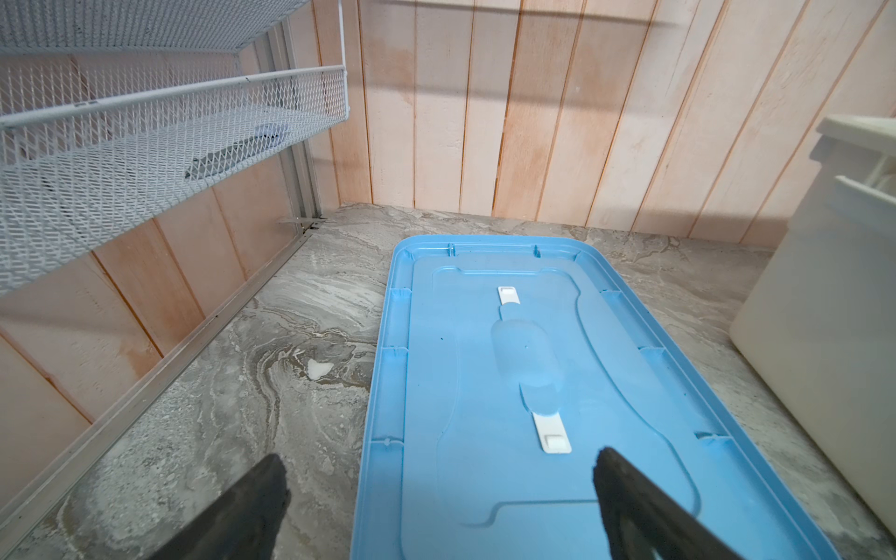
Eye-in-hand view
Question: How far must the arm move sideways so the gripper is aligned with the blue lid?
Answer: 1.7 cm right

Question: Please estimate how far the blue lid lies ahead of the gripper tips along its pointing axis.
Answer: approx. 5.4 cm

